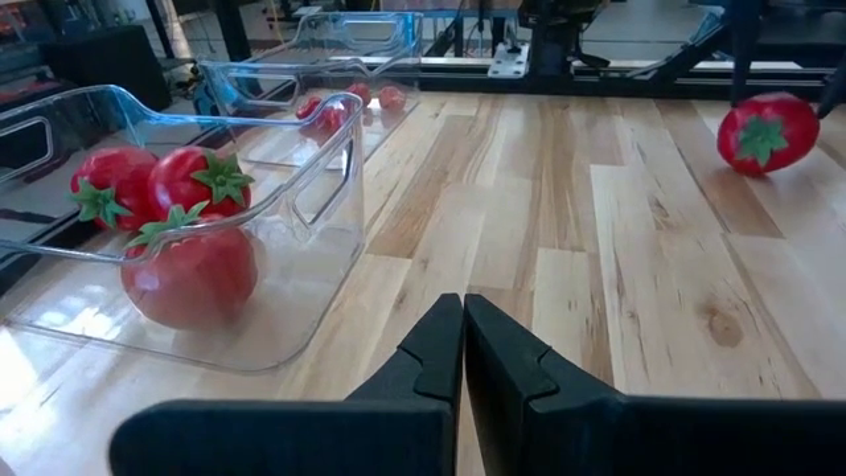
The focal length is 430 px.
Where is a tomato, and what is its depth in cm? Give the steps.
Pixel: (768, 132)
Endpoints: (750, 98), (784, 167)
Size in the image = sqrt((784 - 750)^2 + (167 - 98)^2) = 77 px
Actual size ≈ 6.6 cm
Distance from the camera = focal length * actual size / size in the image = 430 * 6.6 / 77 = 36.9 cm
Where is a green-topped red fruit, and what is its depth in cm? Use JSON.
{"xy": [198, 176], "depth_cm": 30.0}
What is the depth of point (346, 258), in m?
0.314
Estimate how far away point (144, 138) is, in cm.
35.4
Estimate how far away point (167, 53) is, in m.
3.613
